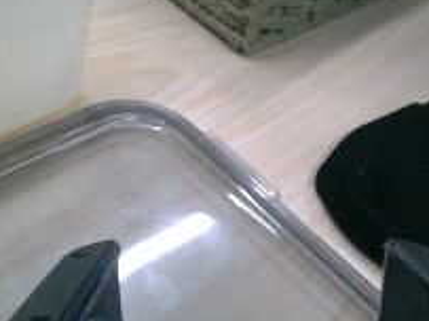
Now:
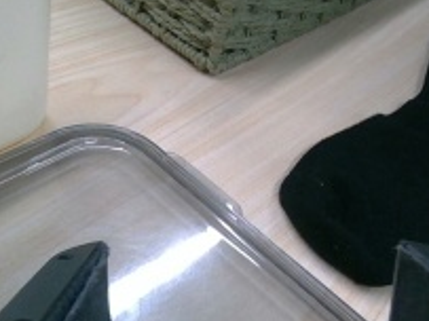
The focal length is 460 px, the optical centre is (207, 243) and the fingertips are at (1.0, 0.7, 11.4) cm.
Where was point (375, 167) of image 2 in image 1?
[412, 157]
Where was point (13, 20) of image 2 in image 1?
out of view
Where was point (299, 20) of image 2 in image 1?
[335, 1]
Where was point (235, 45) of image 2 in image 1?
[271, 25]
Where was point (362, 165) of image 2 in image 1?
[399, 155]
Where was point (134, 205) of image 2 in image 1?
[170, 186]
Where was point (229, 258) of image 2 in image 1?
[266, 244]
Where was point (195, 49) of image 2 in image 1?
[231, 28]
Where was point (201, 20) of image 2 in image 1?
out of view
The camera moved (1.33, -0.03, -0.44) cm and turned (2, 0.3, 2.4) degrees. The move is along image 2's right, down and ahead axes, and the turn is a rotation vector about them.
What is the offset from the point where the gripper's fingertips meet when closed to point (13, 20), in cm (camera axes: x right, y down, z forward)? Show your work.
Same point in image 1: out of view, so can't triangulate
Estimated depth ~ 14.6 cm
Right of the camera = (x - centre x) * depth / focal length = (13 - 207) * 14.6 / 460 = -6.2 cm
Down from the camera = (y - centre y) * depth / focal length = (20 - 243) * 14.6 / 460 = -7.1 cm
From the fingertips = (right, down, depth) - fingertips = (-6.2, -7.1, 14.6) - (1.0, 0.7, 11.4) = (-7.2, -7.8, 3.2) cm
Between the fingers? no
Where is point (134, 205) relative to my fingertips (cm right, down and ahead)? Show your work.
Same point in image 1: (170, 186)
Lens distortion: small
Corrected for the turn = (170, 186) rotated by (-2, -0.3, -2.4) degrees = (166, 204)
Shift in x = 166 - 134 = 32 px
Pixels from centre = 166 - 207 = -41 px
Depth = (focal length * move right - pixels from centre * move ahead) / shift = (460 * 1.33 - (-41) * (-0.44)) / 32 = (611.8 - 18.04) / 32 = 593.76 / 32 = 18.6 cm
Right of the camera = (x - centre x) * depth / focal length = (134 - 207) * 18.6 / 460 = -3.0 cm
Down from the camera = (y - centre y) * depth / focal length = (205 - 243) * 18.6 / 460 = -1.5 cm
From the fingertips = (right, down, depth) - fingertips = (-3.0, -1.5, 18.6) - (1.0, 0.7, 11.4) = (-4.0, -2.2, 7.2) cm
Between the fingers? no
